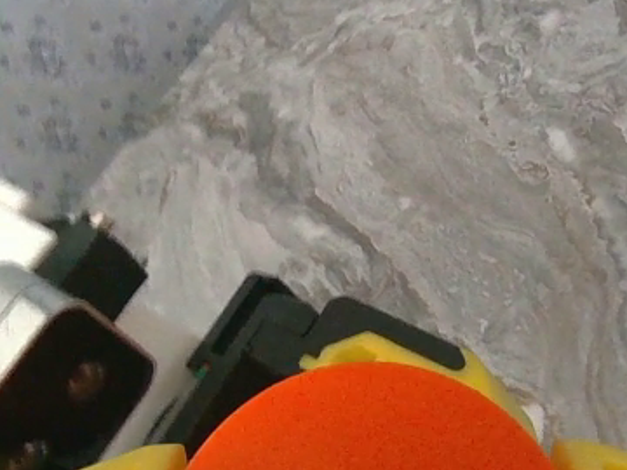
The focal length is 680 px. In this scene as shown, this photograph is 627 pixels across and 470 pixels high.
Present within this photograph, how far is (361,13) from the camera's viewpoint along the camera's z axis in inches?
24.22

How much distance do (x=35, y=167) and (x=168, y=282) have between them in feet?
0.896

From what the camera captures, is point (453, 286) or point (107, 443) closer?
point (107, 443)

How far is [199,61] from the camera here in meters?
0.730

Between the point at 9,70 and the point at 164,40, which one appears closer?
the point at 9,70

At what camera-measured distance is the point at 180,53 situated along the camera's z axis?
2.615ft

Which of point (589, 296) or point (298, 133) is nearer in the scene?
point (589, 296)

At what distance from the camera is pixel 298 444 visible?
79mm

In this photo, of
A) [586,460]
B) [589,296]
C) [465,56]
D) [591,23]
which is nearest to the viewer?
[586,460]

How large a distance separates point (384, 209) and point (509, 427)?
415 millimetres

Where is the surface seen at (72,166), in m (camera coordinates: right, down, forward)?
(-0.270, -0.078, 0.782)

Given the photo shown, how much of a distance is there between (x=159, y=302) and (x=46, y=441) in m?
0.451

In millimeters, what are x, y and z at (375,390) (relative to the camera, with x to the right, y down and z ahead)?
(7, 18, 81)

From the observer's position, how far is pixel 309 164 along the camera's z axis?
558mm

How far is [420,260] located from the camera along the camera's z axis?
0.452 m

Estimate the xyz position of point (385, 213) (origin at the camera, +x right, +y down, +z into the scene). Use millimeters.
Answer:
(53, -16, 489)

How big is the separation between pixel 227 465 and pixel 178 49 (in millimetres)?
770

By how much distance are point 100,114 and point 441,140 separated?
1.444 ft

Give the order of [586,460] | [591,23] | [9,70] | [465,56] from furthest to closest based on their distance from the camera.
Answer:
[9,70] > [465,56] > [591,23] > [586,460]

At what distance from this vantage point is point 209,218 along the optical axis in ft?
1.959

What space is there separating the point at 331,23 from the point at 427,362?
1.730 ft

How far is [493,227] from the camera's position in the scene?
1.419 ft

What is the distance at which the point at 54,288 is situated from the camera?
135mm
